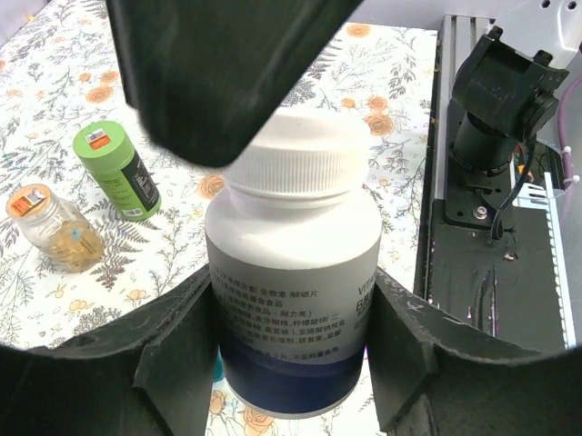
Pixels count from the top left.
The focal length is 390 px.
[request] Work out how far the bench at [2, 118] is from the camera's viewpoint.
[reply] 0.563m
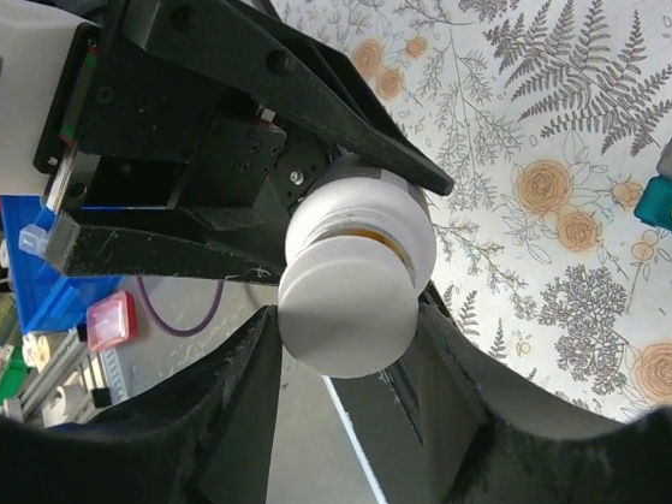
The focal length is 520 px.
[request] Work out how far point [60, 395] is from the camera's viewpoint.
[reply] 0.838m
